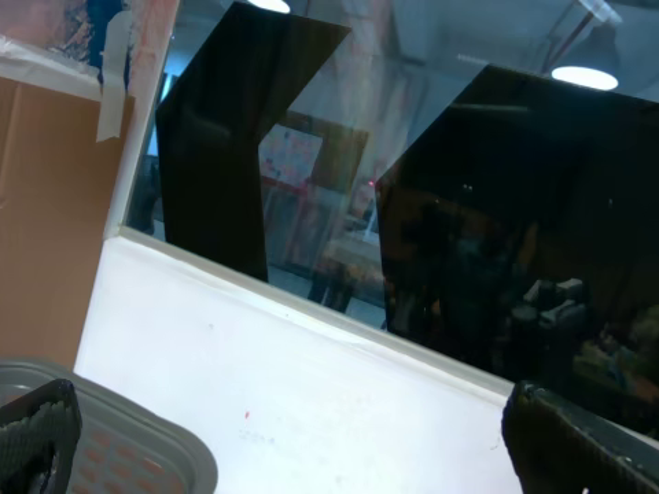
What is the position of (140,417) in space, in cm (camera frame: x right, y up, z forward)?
(-20.0, -18.1, 45.4)

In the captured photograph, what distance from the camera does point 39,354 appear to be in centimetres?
68.5

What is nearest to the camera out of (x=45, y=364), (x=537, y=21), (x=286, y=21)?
(x=45, y=364)

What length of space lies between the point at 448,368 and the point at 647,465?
642 mm

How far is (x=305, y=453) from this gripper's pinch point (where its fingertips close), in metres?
0.689

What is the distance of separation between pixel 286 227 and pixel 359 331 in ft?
0.675

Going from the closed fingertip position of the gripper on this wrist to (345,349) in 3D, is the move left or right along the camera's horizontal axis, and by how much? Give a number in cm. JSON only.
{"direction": "right", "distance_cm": 3.2}

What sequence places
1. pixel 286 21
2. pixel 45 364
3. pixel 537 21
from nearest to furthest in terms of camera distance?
pixel 45 364 → pixel 537 21 → pixel 286 21

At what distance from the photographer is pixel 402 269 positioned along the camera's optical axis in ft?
2.328

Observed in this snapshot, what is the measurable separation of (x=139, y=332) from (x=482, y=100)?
0.674 m

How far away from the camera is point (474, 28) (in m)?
0.658

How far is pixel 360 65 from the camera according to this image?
2.279 ft

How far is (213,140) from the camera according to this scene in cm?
75.2

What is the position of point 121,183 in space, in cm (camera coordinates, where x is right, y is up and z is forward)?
(-36.3, 11.2, 74.8)

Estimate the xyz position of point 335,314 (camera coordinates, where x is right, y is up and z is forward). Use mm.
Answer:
(8, -108, 716)

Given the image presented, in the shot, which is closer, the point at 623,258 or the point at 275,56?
the point at 623,258

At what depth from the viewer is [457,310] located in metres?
0.699

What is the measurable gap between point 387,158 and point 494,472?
48.5cm

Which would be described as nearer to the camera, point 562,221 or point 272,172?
point 562,221

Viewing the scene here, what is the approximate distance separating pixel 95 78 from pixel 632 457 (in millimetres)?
729

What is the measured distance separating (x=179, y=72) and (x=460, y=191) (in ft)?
1.678

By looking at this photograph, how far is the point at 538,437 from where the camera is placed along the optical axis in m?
0.087

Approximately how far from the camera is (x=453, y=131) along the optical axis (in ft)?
2.223

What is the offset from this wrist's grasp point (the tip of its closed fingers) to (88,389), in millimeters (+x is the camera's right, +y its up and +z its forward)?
(-255, -122, 370)

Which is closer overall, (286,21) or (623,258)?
(623,258)

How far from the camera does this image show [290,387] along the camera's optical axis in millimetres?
713

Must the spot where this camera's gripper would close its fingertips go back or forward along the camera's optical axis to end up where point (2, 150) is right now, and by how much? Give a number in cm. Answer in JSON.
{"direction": "forward", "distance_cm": 41.9}
